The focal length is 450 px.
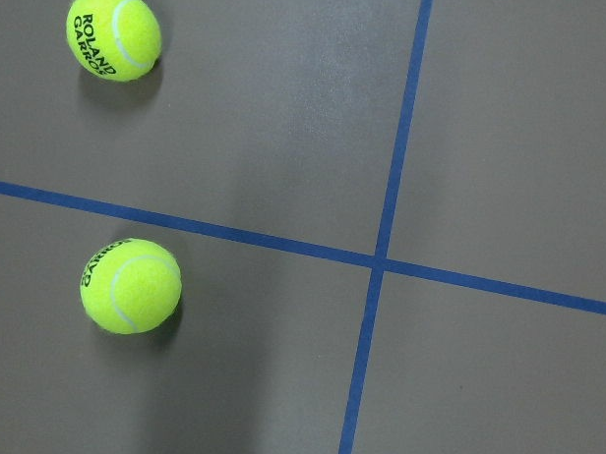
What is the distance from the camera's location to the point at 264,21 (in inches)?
15.55

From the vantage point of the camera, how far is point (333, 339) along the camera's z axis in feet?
1.197

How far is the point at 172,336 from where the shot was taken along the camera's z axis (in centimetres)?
36.3

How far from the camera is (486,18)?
400 mm

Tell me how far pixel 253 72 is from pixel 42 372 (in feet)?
0.979

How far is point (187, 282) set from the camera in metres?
0.368

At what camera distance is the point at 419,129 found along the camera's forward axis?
387 mm

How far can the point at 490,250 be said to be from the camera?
0.376 metres

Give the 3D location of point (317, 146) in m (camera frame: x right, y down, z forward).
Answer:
(0.012, -0.068, 0.383)

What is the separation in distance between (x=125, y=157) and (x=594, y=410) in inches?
17.10

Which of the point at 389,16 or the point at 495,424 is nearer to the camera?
the point at 495,424

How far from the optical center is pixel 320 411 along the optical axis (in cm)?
35.8

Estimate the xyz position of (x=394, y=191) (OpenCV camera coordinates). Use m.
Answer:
(0.077, -0.030, 0.380)

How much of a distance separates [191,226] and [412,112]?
0.210 meters

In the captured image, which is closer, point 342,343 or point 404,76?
point 342,343

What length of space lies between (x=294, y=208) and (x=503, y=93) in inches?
8.16

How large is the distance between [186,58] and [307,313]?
24.0 cm

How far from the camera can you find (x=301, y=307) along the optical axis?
1.205 feet

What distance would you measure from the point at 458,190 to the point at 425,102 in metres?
0.081

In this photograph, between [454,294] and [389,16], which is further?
[389,16]

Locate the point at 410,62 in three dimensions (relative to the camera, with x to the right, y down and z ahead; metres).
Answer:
(0.094, -0.143, 0.394)
